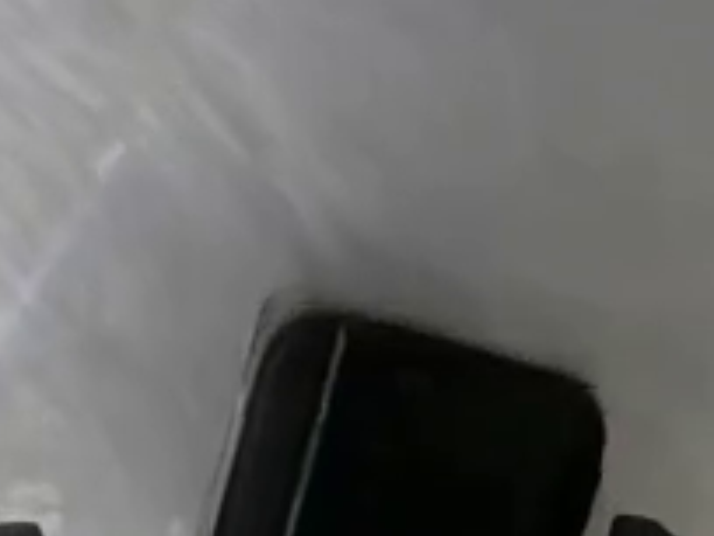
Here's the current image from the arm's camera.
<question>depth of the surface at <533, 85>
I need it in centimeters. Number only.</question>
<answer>19.9</answer>
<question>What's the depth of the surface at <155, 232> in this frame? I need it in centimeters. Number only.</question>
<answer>18.9</answer>
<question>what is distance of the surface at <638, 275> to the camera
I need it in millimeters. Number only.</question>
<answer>200</answer>
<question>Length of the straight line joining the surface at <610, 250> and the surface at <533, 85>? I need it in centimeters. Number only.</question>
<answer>3.1</answer>
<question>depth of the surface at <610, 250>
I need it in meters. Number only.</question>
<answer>0.200</answer>
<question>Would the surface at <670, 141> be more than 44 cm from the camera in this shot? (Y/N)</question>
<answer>N</answer>
